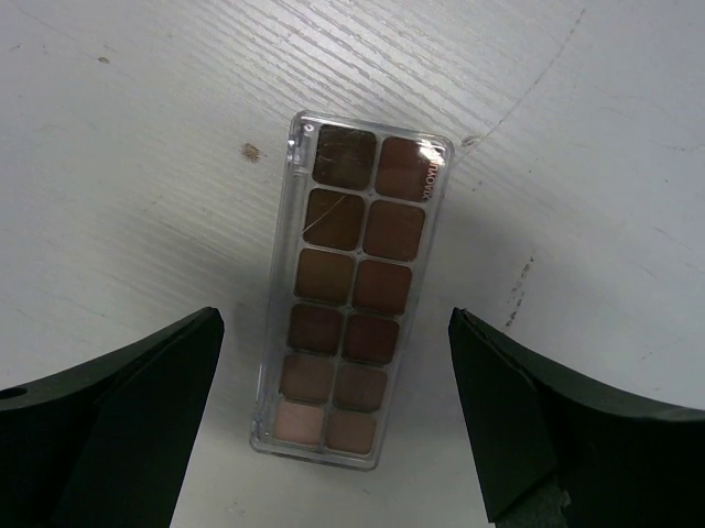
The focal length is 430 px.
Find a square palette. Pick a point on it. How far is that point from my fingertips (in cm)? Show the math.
Where the fingertips would meet: pixel (334, 318), depth ~ 14.9 cm
Square palette: pixel (364, 182), depth ~ 14.6 cm
Forward = object depth - fingertip depth = 14.6 - 14.9 = -0.3 cm
Right of the fingertips ~ 1.0 cm
Down from the fingertips ~ -4.7 cm
Straight-line distance = sqrt(forward**2 + right**2 + down**2) = sqrt((-0.3)**2 + 1.0**2 + (-4.7)**2) = 4.8 cm
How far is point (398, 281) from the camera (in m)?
0.156
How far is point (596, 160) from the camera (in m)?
0.143
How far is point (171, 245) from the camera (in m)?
0.157
